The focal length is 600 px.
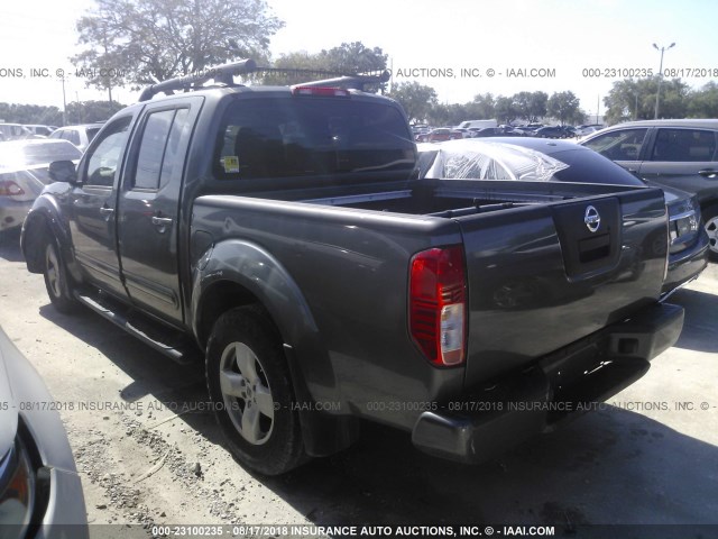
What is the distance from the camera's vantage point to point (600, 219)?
273 centimetres

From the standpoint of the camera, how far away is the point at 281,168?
388cm

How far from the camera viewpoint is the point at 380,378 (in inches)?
92.7

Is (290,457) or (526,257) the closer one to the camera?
(526,257)

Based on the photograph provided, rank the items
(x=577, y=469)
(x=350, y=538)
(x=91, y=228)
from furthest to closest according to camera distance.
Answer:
(x=91, y=228) → (x=577, y=469) → (x=350, y=538)

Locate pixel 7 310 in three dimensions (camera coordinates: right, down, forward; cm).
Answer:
(-371, 43, 630)

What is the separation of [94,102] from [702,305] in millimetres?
52109

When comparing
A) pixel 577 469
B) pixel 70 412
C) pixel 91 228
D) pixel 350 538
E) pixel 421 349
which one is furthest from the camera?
pixel 91 228

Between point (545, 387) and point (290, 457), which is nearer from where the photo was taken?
point (545, 387)

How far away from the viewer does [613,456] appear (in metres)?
3.33

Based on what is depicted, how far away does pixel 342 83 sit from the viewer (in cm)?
469

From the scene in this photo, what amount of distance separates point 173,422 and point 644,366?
2.78 m

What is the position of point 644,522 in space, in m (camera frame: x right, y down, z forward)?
(1.33, 1.17, 2.77)

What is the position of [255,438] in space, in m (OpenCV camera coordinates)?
(-0.54, 0.88, 3.10)

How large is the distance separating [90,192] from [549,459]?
3.84 m

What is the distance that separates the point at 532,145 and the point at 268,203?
429 centimetres

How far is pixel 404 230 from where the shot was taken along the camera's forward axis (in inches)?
86.4

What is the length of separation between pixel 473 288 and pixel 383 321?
0.37 meters

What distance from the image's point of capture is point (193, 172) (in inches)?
139

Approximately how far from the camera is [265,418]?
10.2ft

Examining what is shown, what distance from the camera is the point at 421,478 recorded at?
10.3 feet

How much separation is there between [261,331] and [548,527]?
5.30ft

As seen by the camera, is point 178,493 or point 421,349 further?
point 178,493
